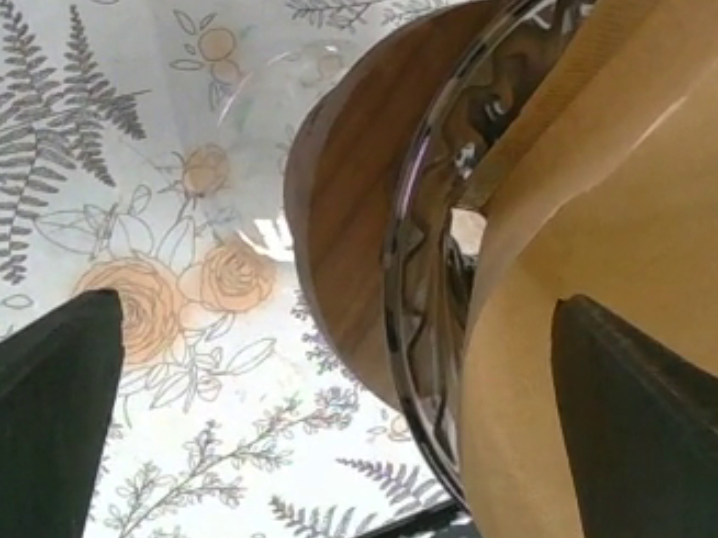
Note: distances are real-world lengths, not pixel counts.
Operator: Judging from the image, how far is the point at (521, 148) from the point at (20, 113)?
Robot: about 20 centimetres
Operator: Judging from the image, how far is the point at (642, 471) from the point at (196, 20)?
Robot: about 25 centimetres
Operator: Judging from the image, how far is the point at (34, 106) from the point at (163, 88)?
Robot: about 4 centimetres
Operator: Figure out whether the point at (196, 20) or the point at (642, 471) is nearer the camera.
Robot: the point at (642, 471)
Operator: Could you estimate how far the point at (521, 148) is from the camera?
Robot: about 16 centimetres
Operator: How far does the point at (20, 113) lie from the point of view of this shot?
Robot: about 31 centimetres
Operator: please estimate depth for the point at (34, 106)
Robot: about 31 centimetres
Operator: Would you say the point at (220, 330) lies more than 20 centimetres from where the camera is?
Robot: yes
